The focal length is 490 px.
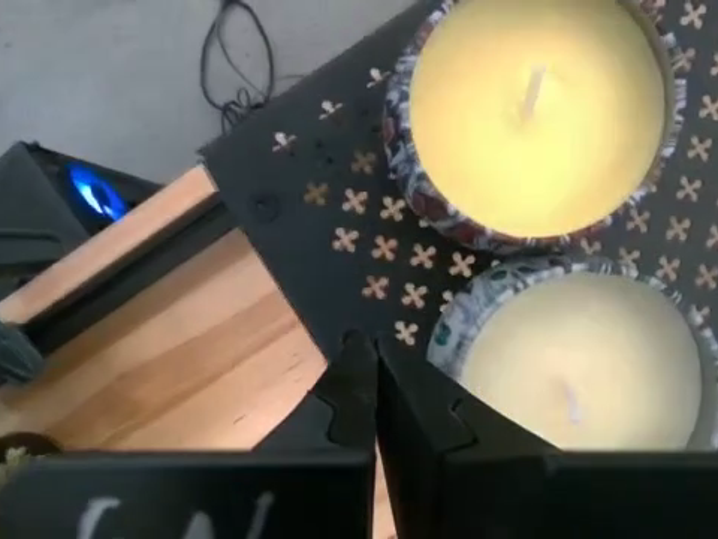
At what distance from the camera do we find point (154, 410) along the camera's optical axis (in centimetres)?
28.0

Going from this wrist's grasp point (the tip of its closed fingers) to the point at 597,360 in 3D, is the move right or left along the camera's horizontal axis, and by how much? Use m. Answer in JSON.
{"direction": "right", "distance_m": 0.049}

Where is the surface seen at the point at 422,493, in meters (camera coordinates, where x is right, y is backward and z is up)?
(0.009, -0.067, -0.031)

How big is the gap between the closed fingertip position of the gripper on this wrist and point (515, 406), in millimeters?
33

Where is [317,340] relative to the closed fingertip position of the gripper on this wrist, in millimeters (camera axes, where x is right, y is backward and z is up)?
(-16, -31, -1)

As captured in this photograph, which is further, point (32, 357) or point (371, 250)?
point (32, 357)

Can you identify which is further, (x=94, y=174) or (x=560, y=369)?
(x=94, y=174)

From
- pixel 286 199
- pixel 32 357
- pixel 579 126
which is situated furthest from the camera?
pixel 32 357

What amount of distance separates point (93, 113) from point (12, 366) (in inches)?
40.54

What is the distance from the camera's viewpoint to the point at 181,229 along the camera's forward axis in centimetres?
25.7

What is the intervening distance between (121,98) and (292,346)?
105.0 cm

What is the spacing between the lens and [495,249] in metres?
0.113

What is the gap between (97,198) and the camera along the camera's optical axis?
713mm

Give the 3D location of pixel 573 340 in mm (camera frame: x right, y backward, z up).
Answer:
(48, -110, -16)

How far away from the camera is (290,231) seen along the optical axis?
139 mm

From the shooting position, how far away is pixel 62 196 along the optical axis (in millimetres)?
614

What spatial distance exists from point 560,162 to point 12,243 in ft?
1.128

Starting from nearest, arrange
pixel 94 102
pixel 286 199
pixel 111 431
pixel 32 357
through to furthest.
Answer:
pixel 286 199 → pixel 32 357 → pixel 111 431 → pixel 94 102

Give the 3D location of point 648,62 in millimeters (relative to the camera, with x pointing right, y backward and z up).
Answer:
(59, -103, 43)

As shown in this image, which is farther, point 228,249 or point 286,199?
point 228,249

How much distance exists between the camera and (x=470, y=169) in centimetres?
10.6

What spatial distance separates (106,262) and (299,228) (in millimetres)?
169

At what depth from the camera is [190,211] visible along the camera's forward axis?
254mm

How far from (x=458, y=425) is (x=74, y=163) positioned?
32.02 inches

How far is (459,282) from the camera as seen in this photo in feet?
0.457

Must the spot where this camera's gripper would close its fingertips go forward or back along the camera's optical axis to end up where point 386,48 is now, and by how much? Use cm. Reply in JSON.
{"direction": "forward", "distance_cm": 2.4}

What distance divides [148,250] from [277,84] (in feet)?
3.037
